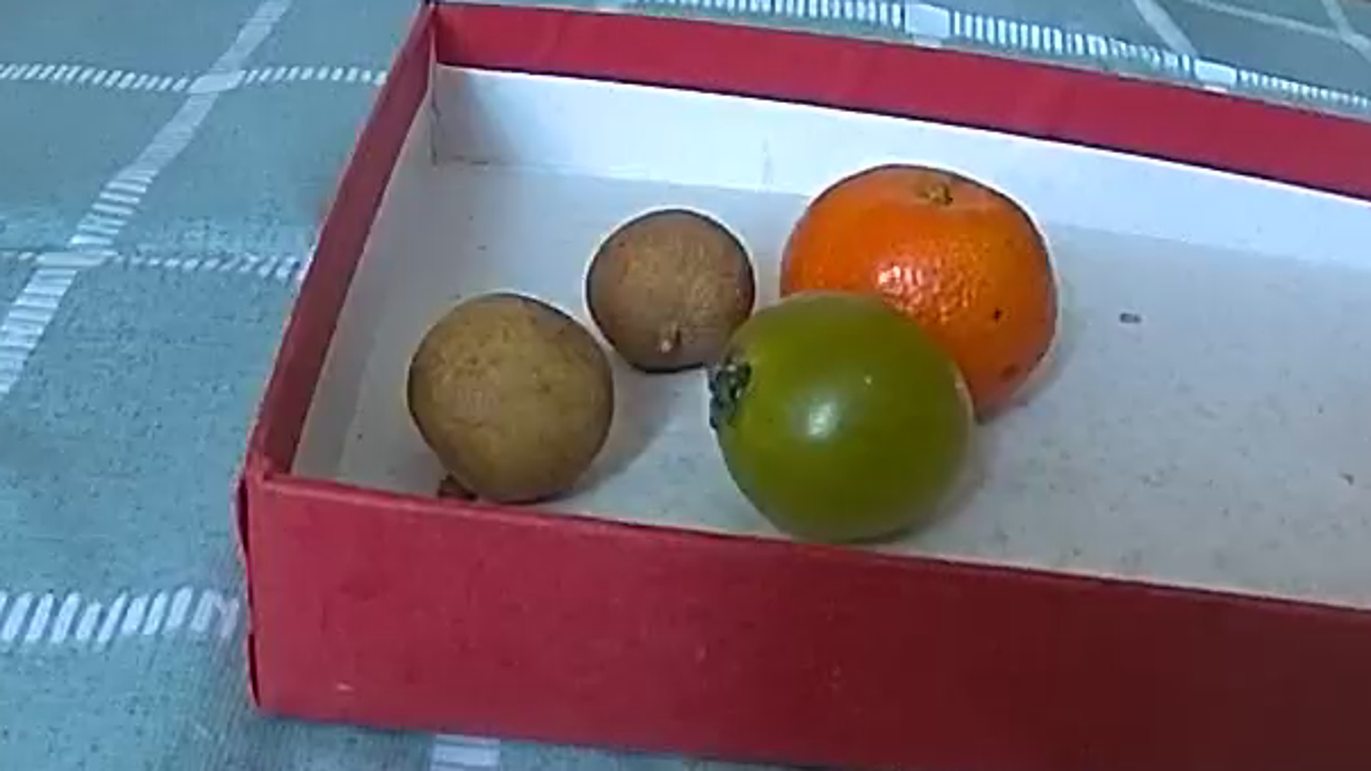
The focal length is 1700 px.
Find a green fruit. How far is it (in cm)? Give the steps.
Location: (840, 415)
Endpoints: (724, 454), (959, 376)
Apparent span = √((959 - 724)² + (454 - 376)²) = 248 px
True span ≈ 3.5 cm
Distance = focal length × true span / apparent span = 1700 × 3.5 / 248 = 24.0 cm
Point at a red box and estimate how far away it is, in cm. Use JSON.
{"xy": [1106, 622], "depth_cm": 18.6}
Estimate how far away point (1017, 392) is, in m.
0.285
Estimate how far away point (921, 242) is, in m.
0.254
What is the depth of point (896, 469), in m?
0.228
